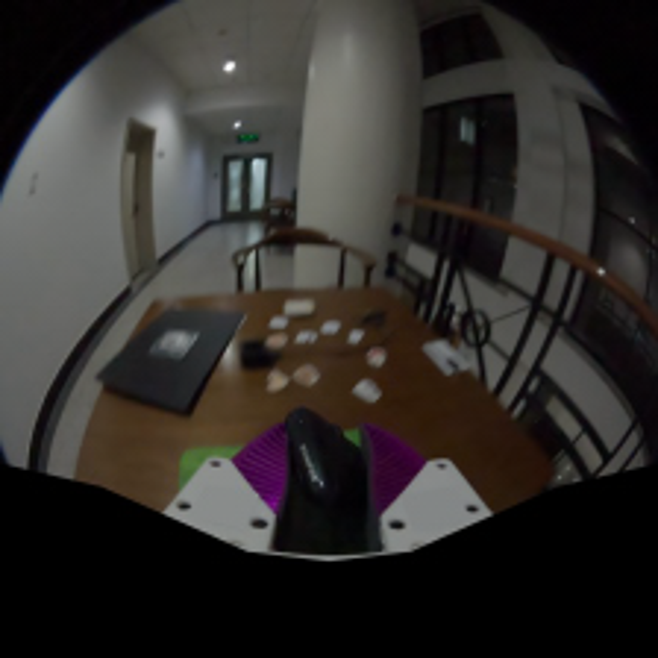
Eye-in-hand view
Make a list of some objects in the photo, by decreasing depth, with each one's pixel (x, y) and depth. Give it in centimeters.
- wooden chair: [277, 212], 442.0 cm
- wooden chair: [283, 236], 129.6 cm
- white paper piece: [330, 327], 55.6 cm
- white paper piece: [365, 389], 39.7 cm
- black laptop: [168, 362], 38.3 cm
- green mat: [192, 459], 25.2 cm

